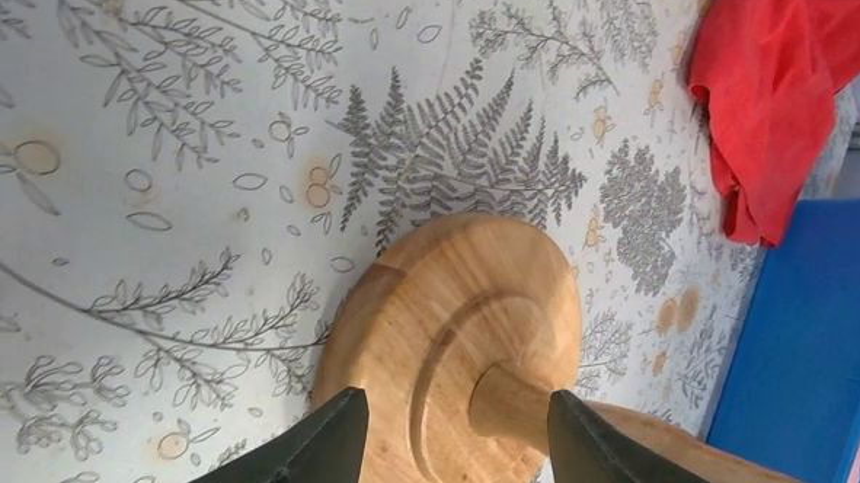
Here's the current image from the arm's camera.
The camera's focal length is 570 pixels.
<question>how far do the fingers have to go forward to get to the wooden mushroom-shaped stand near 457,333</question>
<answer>2.3 in from the fingertips.</answer>
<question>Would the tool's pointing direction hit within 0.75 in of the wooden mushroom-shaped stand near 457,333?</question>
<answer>no</answer>
